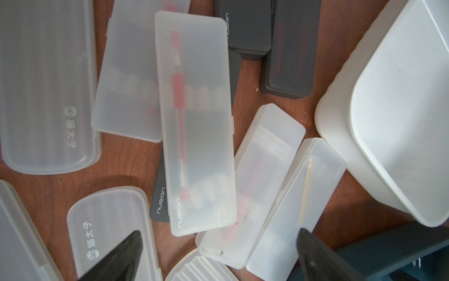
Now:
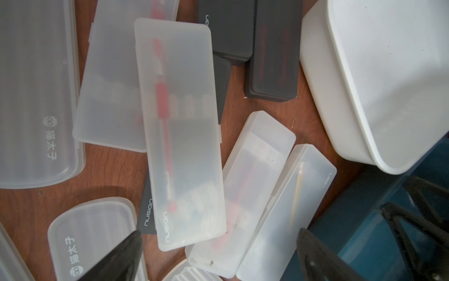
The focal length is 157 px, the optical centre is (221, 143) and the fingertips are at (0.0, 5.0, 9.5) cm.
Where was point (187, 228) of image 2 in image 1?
[199, 215]
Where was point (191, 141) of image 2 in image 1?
[204, 131]
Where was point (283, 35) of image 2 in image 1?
[300, 32]
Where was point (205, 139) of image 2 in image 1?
[218, 130]
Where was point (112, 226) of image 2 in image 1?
[126, 213]
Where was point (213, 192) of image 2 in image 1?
[224, 182]
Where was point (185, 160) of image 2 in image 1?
[198, 149]
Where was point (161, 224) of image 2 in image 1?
[174, 210]
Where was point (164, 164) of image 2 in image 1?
[178, 153]
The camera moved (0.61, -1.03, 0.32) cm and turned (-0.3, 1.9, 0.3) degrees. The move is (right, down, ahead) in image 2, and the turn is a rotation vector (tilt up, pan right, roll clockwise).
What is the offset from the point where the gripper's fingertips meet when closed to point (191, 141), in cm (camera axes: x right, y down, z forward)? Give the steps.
In image 1: (204, 131)
Lens distortion: small, but non-square pixels can throw off triangulation
Depth by eye: about 15.8 cm
Right of the camera = (x - centre x) * depth / focal length = (191 - 221) * 15.8 / 157 = -3.0 cm
Down from the camera = (y - centre y) * depth / focal length = (141 - 143) * 15.8 / 157 = -0.2 cm
Offset = (right, down, depth) - fingertips = (-3.0, -0.2, 15.8) - (0.0, 5.0, 9.5) = (-3.0, -5.2, 6.3) cm
If I closed now, would that point be between the fingertips? no
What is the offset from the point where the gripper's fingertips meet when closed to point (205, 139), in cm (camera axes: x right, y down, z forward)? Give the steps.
In image 1: (218, 130)
Lens distortion: small, but non-square pixels can throw off triangulation
Depth by eye: about 16.3 cm
Right of the camera = (x - centre x) * depth / focal length = (205 - 221) * 16.3 / 157 = -1.7 cm
Down from the camera = (y - centre y) * depth / focal length = (139 - 143) * 16.3 / 157 = -0.4 cm
Offset = (right, down, depth) - fingertips = (-1.7, -0.4, 16.3) - (0.0, 5.0, 9.5) = (-1.7, -5.4, 6.8) cm
If I closed now, would that point be between the fingertips? no
